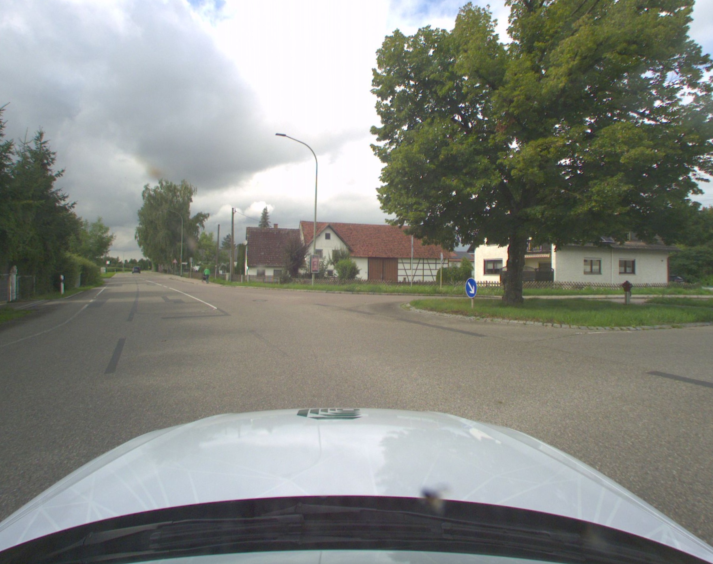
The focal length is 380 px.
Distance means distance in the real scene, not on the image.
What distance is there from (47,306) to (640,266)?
42.2 meters

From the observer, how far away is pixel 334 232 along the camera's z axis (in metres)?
49.6

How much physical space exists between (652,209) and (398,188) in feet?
28.0

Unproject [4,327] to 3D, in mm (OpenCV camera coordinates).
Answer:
(-9308, 1190, 9371)

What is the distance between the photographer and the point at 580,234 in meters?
11.9

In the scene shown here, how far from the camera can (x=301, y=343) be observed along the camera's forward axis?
7.53m

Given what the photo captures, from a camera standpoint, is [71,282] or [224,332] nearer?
[224,332]

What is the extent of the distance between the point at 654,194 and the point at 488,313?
7130 mm

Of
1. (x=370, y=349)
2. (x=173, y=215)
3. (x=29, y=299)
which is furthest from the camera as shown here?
(x=173, y=215)

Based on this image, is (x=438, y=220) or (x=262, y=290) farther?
(x=262, y=290)

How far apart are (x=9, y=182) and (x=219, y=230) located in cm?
2856

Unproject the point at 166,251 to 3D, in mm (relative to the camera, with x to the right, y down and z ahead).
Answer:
(-38059, -5946, 72642)

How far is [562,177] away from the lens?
14.4m

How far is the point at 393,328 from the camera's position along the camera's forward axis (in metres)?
9.58

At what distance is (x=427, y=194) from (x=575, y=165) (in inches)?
202

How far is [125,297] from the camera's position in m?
19.8

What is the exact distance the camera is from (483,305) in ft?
45.8

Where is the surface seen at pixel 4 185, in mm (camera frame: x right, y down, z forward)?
(-13962, -3724, 13778)

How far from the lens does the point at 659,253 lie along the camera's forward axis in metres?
35.9

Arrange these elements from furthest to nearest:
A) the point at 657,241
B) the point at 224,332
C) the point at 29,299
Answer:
1. the point at 29,299
2. the point at 657,241
3. the point at 224,332

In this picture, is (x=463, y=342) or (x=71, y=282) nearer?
(x=463, y=342)

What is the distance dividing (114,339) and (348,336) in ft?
16.4

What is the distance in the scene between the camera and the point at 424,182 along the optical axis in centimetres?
1246
